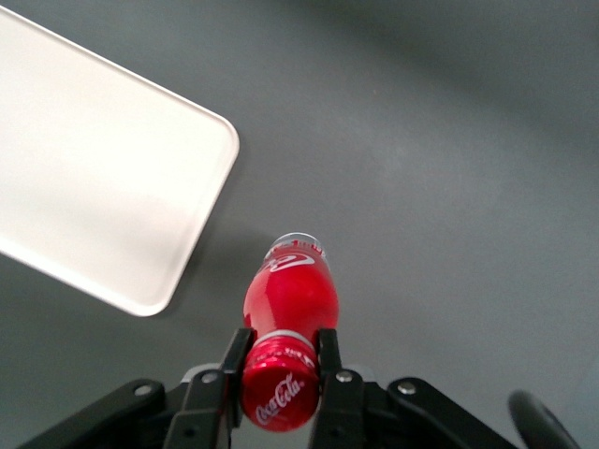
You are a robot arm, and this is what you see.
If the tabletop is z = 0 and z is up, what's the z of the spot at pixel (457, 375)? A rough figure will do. 0.00m
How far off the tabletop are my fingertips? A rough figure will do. 0.29m
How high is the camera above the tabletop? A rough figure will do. 0.43m
